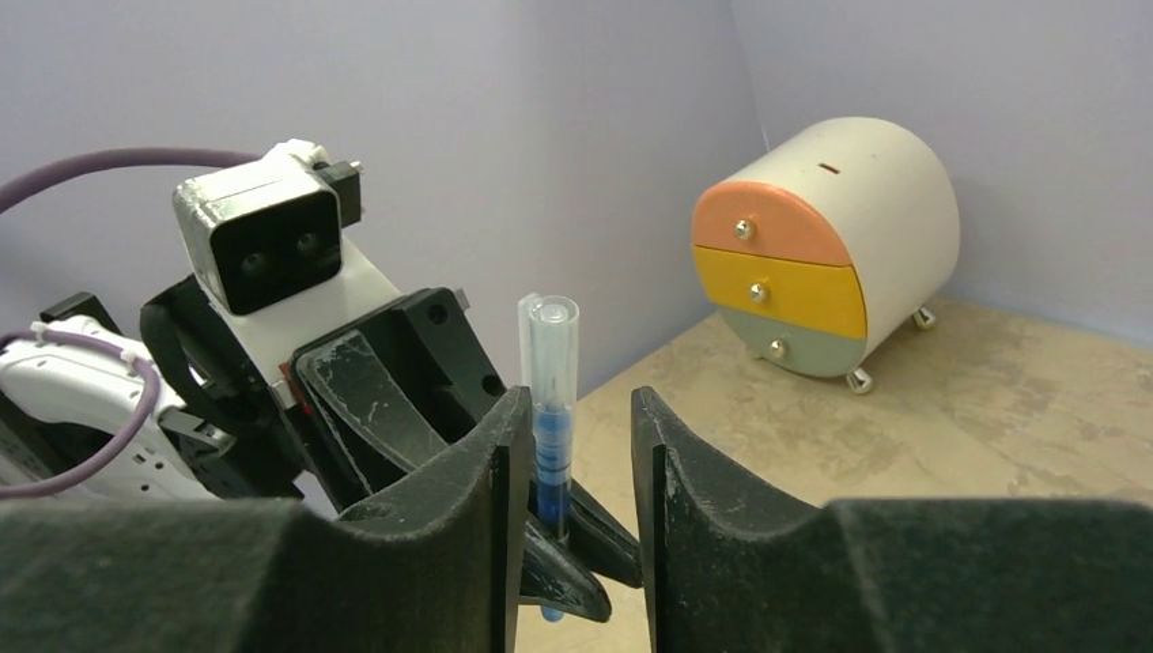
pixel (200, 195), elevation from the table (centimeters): 45.8
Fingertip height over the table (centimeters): 37.8
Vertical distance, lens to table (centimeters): 45.7
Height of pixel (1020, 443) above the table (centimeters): 0.0
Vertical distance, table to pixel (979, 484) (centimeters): 0.0
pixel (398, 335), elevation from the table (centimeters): 39.0
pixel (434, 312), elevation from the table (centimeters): 38.9
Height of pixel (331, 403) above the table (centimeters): 38.9
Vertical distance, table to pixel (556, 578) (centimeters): 32.7
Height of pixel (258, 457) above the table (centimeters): 34.2
